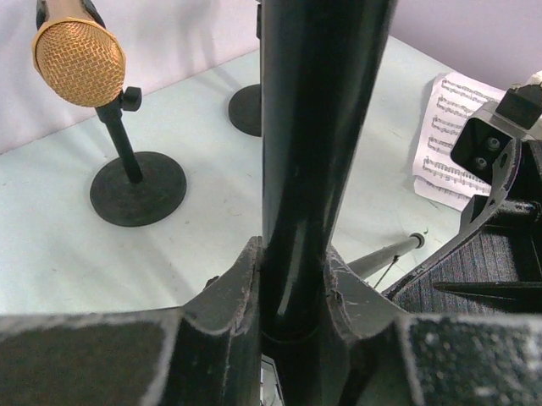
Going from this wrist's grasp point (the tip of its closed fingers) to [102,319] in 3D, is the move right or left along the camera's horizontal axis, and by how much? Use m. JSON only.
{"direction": "left", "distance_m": 0.027}

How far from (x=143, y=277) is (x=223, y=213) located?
11.6cm

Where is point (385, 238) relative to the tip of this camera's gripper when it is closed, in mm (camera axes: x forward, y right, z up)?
(289, 130, -26)

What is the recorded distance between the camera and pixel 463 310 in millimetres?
135

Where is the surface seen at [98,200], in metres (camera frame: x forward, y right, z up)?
(0.447, -0.203, 0.004)

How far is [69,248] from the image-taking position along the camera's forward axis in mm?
424

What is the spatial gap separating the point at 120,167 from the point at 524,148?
43.7 centimetres

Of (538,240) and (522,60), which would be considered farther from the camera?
(522,60)

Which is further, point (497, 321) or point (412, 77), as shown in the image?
point (412, 77)

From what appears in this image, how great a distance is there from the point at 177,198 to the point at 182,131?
13.2 centimetres

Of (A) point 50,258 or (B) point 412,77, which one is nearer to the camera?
(A) point 50,258

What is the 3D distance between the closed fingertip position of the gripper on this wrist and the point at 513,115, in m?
0.161

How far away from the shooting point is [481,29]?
25.03 inches

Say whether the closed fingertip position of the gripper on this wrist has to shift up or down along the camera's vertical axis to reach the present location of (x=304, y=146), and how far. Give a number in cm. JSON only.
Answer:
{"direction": "up", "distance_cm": 2.9}

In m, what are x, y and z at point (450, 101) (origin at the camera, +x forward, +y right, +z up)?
(0.604, 0.312, 0.177)

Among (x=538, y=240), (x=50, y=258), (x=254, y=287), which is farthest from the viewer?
(x=50, y=258)

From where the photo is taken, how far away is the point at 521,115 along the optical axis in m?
0.201

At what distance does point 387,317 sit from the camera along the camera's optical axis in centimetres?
7.1

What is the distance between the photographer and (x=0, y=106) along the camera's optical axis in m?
0.474

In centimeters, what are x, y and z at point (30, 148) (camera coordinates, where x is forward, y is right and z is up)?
(51.6, -32.4, 7.4)

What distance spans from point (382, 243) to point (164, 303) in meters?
0.256

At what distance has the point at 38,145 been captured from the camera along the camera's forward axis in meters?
0.521

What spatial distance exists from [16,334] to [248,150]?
499 millimetres

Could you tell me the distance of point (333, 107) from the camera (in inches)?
2.50

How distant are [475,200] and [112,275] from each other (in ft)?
1.185

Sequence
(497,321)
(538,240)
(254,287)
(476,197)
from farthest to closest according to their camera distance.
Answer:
(476,197)
(538,240)
(254,287)
(497,321)

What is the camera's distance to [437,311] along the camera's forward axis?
5.33 inches
